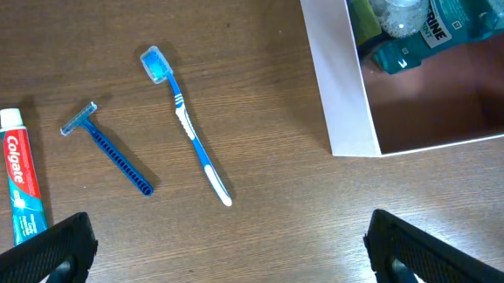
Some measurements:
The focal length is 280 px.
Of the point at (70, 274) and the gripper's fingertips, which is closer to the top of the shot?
The gripper's fingertips are nearer the top of the shot than the point at (70, 274).
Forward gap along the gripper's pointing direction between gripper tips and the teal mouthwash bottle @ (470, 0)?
15.6 centimeters in the pointing direction.
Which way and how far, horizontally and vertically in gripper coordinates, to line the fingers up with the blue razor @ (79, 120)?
The alignment correction needed for the blue razor @ (79, 120) in the end effector's frame is 16.1 centimeters to the left and 5.3 centimeters down.
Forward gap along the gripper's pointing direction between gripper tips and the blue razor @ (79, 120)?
19.7 centimeters in the pointing direction.
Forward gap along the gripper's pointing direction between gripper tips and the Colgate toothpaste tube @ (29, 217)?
14.1 centimeters in the pointing direction.
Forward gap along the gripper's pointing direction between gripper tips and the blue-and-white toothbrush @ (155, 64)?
23.1 centimeters in the pointing direction.
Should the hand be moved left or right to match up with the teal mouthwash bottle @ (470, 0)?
I'd say right.
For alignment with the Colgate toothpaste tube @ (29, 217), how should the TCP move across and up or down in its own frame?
Shift 20.4 centimeters to the left and 13.3 centimeters down.
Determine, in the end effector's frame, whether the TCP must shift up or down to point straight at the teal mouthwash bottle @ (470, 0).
To aim directly at the teal mouthwash bottle @ (470, 0), the end effector must shift, in its own frame, up.
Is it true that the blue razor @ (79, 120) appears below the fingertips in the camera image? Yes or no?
No.
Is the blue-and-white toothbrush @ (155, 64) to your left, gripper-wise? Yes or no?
Yes
